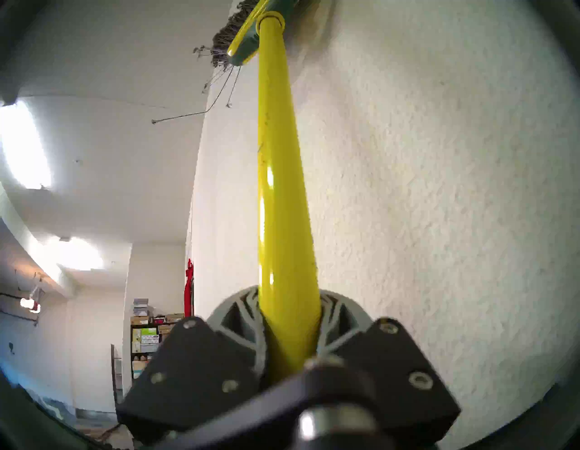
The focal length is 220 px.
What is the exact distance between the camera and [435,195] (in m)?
0.121

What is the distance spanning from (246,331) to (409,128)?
0.153 meters

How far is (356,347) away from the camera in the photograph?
65 mm

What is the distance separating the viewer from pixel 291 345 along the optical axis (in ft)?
0.256

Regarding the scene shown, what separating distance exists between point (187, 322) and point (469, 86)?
18.0 centimetres

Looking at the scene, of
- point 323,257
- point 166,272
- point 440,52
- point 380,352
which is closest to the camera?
point 380,352

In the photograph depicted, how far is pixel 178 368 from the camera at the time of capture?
56 mm

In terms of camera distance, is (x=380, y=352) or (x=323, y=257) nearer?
(x=380, y=352)

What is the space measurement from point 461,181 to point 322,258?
13.6 centimetres

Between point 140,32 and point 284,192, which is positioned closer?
point 284,192

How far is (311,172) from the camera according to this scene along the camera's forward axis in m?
0.244

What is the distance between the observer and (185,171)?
2560 millimetres

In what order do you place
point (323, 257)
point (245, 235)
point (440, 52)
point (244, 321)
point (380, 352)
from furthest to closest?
point (245, 235), point (323, 257), point (440, 52), point (244, 321), point (380, 352)

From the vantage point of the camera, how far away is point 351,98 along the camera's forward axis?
0.623ft

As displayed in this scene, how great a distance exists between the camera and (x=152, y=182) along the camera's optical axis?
2580 mm

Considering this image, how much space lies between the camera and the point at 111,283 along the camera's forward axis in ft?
15.244

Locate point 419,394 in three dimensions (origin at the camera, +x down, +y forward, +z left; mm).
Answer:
(43, 46, -33)

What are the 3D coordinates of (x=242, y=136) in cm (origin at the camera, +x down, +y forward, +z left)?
(-21.7, 55.7, 11.4)

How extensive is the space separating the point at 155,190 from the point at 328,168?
3.042 metres

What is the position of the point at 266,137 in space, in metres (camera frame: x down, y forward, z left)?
(-0.044, 0.116, 0.011)

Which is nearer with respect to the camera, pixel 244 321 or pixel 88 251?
pixel 244 321

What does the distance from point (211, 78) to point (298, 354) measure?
218.3 centimetres

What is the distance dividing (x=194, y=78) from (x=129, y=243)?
3126mm
